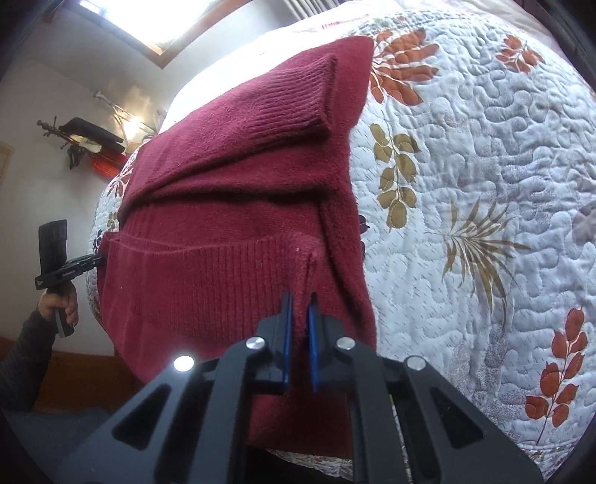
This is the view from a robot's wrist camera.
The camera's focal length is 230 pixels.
Q1. From where this photo was taken, how far away is the point at x=365, y=227? No need to be exact. Reply in plain English.
A1. Along the camera's viewing axis, the point at x=365, y=227 is 18 cm out.

Q2. Tell me the distance between the camera and the point at x=198, y=274. No need to be exact. Reply in plain English.
A2. The distance between the lens and the point at x=198, y=274 is 17 cm.

Q3. Which sits closer to the camera, the point at x=250, y=158 or the point at x=146, y=284, in this frame? Reply in plain English.
A3. For the point at x=250, y=158 versus the point at x=146, y=284, closer to the camera is the point at x=250, y=158.

